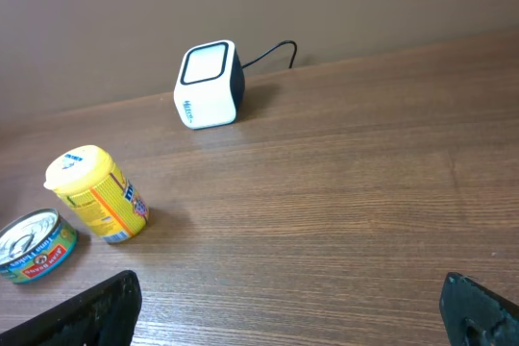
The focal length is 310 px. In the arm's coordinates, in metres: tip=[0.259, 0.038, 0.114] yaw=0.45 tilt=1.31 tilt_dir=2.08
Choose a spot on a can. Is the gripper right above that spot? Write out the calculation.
Can: pixel (30, 246)
Going straight down, the gripper lands: below the image
Error right in the image ≈ -0.288 m
Error up in the image ≈ 0.135 m
Image right, in the arm's axes = (cos(yaw), sin(yaw)) = (cos(0.45), sin(0.45)) = (0.900, 0.435)
Image up, in the arm's axes = (-sin(yaw), cos(yaw)) = (-0.435, 0.900)
Move = error right × image right + error up × image up = -0.288 × (0.900, 0.435) + 0.135 × (-0.435, 0.900) = (-0.318, -0.004) m
New position = tip + move = (0.259, 0.038) + (-0.318, -0.004) = (-0.059, 0.034) m
Distance to move = √((-0.318)² + (-0.004)²) = 0.318 m
Lined up (within 0.02 m)? 0.318 ≥ 0.02, so no
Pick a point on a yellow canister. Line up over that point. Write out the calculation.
Yellow canister: pixel (87, 182)
Going straight down, the gripper lands: below the image
Error right in the image ≈ -0.200 m
Error up in the image ≈ 0.154 m
Image right, in the arm's axes = (cos(yaw), sin(yaw)) = (cos(0.45), sin(0.45)) = (0.900, 0.435)
Image up, in the arm's axes = (-sin(yaw), cos(yaw)) = (-0.435, 0.900)
Move = error right × image right + error up × image up = -0.200 × (0.900, 0.435) + 0.154 × (-0.435, 0.900) = (-0.247, 0.052) m
New position = tip + move = (0.259, 0.038) + (-0.247, 0.052) = (0.012, 0.090) m
Distance to move = √((-0.247)² + 0.052²) = 0.252 m
Lined up before the move (within 0.02 m)? 0.252 ≥ 0.02, so no
